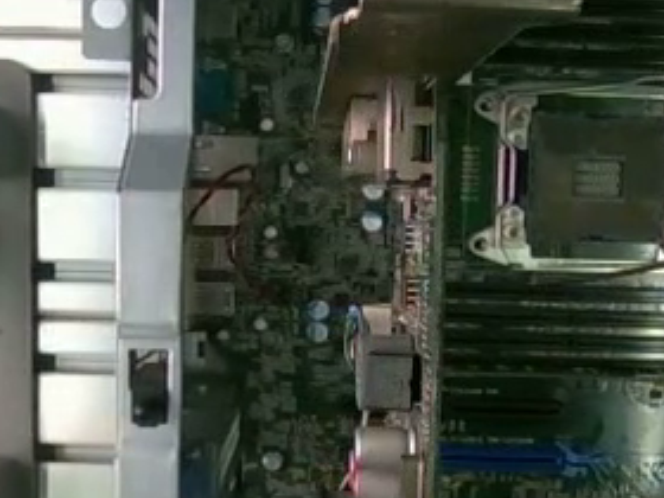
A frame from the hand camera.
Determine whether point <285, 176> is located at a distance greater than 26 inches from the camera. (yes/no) no
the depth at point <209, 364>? roughly 15 inches
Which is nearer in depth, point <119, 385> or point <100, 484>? point <119, 385>
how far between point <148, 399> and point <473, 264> roughly 7 inches
